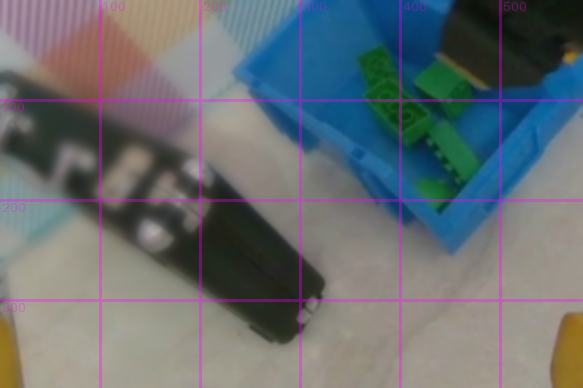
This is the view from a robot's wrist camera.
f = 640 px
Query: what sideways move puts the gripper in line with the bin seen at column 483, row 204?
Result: 15.8 cm right.
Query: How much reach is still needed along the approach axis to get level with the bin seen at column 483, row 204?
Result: 33.7 cm.
